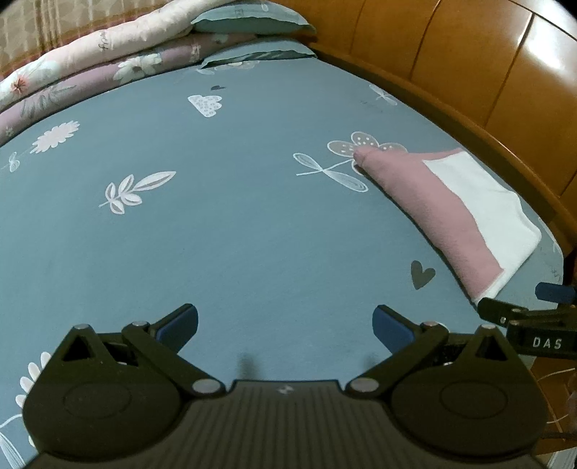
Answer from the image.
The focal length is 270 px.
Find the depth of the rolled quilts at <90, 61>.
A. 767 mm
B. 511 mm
B. 511 mm

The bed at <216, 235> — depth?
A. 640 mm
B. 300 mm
B. 300 mm

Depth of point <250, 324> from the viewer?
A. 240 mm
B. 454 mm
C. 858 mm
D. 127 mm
A. 240 mm

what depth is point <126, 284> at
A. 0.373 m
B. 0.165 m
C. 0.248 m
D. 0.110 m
C. 0.248 m

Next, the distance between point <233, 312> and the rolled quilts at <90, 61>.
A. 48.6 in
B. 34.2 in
B. 34.2 in

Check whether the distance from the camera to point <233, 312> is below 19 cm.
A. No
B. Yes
A. No

